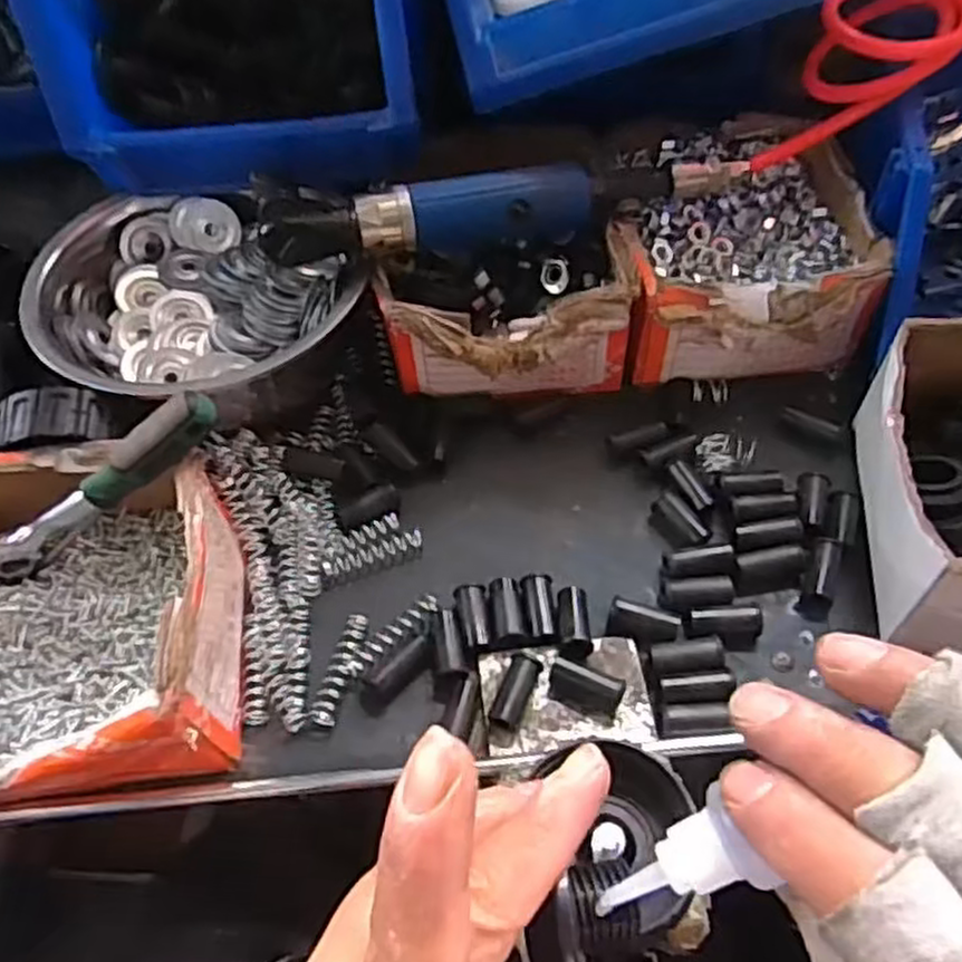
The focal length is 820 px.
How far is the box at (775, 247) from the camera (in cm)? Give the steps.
Opposite edges: (607, 238), (886, 238)
Actual size across the view ≈ 16.8 cm
Size in the image = 886 − 607 = 279 px
Depth = focal length × actual size ÷ size in the image = 820 × 16.8 ÷ 279 = 49.4 cm
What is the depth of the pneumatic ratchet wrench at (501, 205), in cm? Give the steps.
Opposite edges: (257, 240), (747, 174)
Actual size across the view ≈ 26.6 cm
Size in the image = √((747 − 257)² + (240 − 174)²) = 494 px
Depth = focal length × actual size ÷ size in the image = 820 × 26.6 ÷ 494 = 44.2 cm
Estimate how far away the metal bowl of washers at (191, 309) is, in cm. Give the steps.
Opposite edges: (17, 302), (365, 289)
Actual size across the view ≈ 20.3 cm
Size in the image = √((365 − 17)² + (302 − 289)²) = 348 px
Depth = focal length × actual size ÷ size in the image = 820 × 20.3 ÷ 348 = 47.8 cm
